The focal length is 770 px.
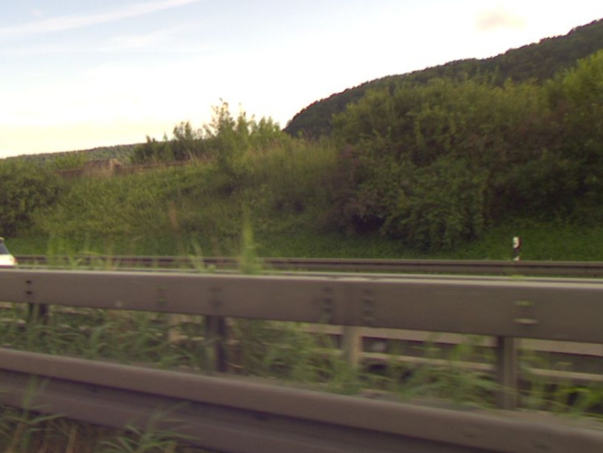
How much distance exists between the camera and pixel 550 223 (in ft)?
81.7

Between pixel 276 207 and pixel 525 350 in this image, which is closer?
pixel 525 350

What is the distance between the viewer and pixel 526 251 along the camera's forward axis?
78.7 feet

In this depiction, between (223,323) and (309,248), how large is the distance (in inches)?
935

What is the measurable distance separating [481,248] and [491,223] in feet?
3.61

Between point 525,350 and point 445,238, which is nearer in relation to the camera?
point 525,350

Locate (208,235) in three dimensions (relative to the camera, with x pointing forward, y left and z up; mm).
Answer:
(30919, 3738, -351)

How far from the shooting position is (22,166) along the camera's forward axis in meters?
40.2

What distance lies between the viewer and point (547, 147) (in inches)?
970

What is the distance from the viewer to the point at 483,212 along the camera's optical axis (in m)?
25.1

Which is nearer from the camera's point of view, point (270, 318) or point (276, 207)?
point (270, 318)

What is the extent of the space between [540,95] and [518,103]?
3.16ft

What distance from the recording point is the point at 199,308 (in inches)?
139

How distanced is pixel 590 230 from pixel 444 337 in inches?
866

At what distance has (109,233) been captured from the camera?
33795 mm

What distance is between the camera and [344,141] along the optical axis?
1204 inches

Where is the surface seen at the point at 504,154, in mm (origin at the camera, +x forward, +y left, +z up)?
(24722, -5865, 2059)

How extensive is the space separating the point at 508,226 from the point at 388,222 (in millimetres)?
3908

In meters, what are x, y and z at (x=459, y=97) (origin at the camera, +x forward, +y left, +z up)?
(27.51, -5.11, 4.21)

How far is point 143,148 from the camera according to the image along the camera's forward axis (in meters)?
41.7

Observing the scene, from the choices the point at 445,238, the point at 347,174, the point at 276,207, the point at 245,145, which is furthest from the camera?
the point at 245,145

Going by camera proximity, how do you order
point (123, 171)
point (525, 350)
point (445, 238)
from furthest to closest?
point (123, 171) → point (445, 238) → point (525, 350)

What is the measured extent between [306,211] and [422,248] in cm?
556
